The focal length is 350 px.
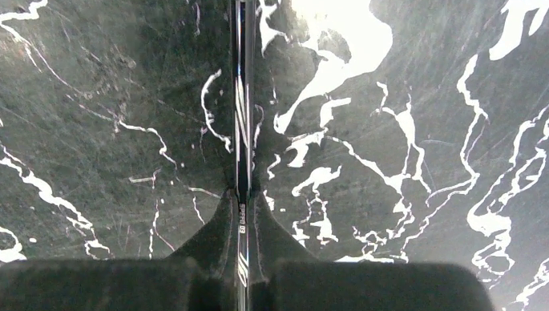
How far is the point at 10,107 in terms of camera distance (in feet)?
0.350

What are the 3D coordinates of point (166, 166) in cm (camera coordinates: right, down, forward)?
(-4.3, 0.4, 13.3)

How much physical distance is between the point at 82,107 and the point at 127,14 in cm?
3.8

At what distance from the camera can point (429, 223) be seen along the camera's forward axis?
18.1cm

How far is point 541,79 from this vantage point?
0.125 metres

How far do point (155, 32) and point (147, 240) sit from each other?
0.108 m

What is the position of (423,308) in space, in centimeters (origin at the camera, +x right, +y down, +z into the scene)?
(1.3, 1.4, 3.2)

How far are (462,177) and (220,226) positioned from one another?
11.4cm

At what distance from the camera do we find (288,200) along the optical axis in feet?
0.512

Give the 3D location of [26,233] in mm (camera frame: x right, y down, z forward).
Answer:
(-116, 37, 152)

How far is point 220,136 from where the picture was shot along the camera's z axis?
4.96 inches

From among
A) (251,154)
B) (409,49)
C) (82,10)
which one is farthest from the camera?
(251,154)

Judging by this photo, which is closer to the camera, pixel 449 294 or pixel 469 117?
pixel 449 294

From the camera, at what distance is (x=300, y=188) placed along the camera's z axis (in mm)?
151

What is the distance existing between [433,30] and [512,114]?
0.054 meters

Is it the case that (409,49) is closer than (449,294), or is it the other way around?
(449,294)

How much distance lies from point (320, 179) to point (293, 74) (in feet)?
0.175

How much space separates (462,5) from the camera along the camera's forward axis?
0.103m

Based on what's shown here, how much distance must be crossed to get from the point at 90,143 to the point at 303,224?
0.101m

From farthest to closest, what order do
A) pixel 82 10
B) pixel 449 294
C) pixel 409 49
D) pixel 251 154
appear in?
pixel 251 154 > pixel 409 49 > pixel 82 10 > pixel 449 294

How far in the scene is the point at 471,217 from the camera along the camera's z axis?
181mm

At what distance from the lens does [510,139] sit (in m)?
0.144

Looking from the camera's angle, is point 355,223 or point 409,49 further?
point 355,223
